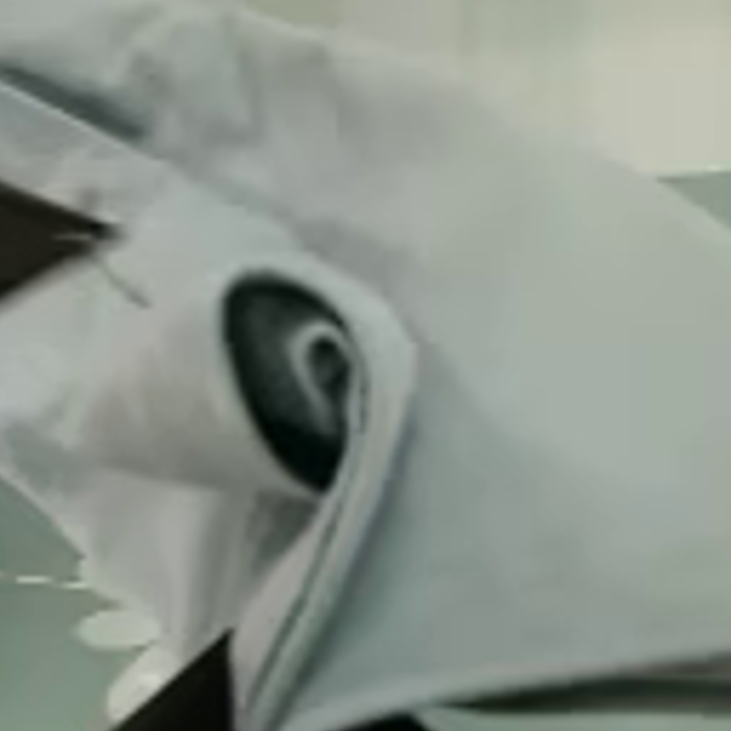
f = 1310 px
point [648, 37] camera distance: 38.1 cm
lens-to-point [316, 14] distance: 42.6 cm
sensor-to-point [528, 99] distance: 39.5 cm
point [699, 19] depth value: 37.5 cm
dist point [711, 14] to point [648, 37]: 1.7 cm
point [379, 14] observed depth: 41.6 cm
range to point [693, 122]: 37.5 cm
